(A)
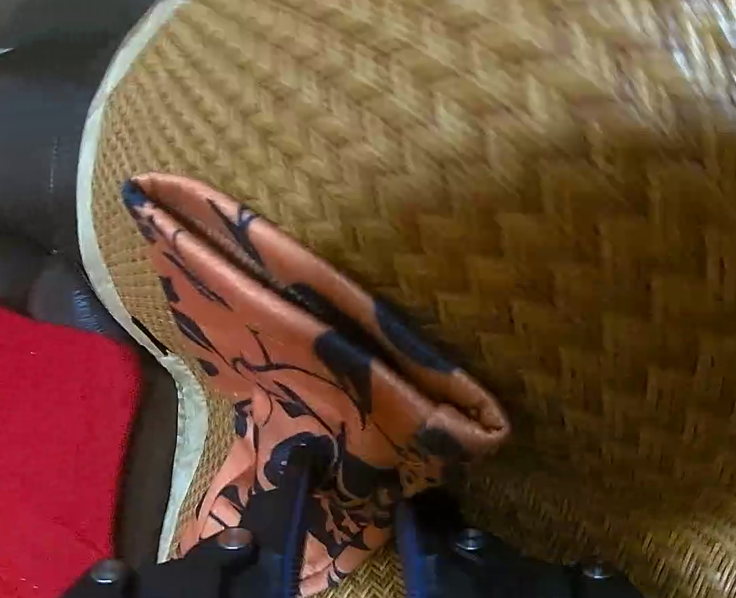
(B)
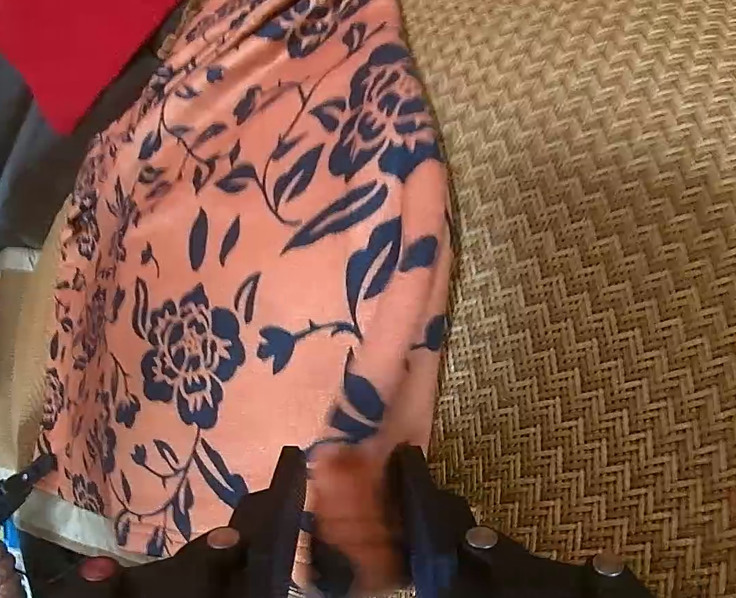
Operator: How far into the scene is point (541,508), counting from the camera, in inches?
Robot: 3.6in
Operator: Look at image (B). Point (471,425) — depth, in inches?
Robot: 4.4in
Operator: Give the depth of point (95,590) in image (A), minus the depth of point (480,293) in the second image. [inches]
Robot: -2.5in
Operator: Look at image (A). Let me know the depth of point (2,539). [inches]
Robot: 9.5in
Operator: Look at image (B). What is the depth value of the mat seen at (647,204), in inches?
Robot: 3.7in
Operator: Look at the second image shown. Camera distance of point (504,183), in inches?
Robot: 4.7in
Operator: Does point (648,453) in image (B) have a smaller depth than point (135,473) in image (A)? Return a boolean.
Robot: True
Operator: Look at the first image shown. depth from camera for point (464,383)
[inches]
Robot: 2.9in
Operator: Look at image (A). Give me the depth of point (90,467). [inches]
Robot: 10.7in
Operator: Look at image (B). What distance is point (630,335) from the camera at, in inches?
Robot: 3.6in
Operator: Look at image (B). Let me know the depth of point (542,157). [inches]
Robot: 4.5in
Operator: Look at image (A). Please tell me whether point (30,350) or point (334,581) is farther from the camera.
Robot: Point (30,350)
